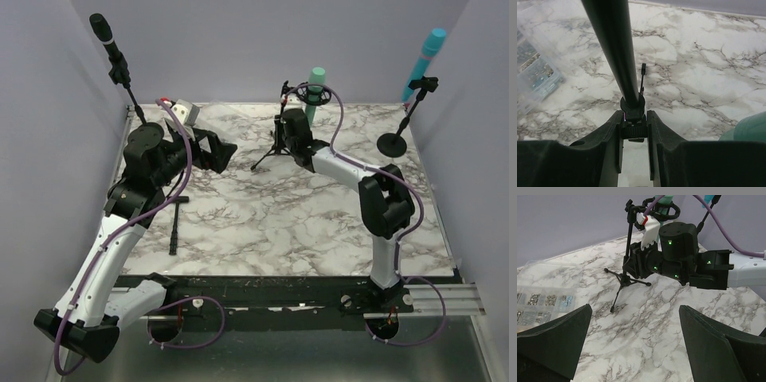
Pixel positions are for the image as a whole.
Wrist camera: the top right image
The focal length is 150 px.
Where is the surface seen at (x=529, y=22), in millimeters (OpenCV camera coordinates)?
(-261, -166, 347)

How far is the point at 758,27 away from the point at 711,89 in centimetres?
17.1

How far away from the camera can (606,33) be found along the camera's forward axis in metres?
0.042

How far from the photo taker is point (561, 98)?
0.294 metres

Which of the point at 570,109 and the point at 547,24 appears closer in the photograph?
the point at 570,109

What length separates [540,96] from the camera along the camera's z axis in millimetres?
289

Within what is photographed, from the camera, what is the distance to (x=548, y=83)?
29.5cm

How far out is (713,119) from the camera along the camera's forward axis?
0.266m

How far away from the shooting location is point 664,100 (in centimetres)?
28.1

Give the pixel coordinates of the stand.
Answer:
(614,46)

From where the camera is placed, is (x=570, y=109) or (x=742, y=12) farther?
(x=742, y=12)

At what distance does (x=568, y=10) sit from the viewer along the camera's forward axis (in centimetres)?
35.1

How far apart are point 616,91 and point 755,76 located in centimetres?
26.3

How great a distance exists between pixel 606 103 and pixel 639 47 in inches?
5.17

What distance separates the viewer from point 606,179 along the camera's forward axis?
0.073 meters

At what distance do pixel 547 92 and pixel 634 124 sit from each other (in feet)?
0.819

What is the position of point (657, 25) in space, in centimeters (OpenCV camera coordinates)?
(3.3, -14.6, 32.5)

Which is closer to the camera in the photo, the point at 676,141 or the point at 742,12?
the point at 676,141
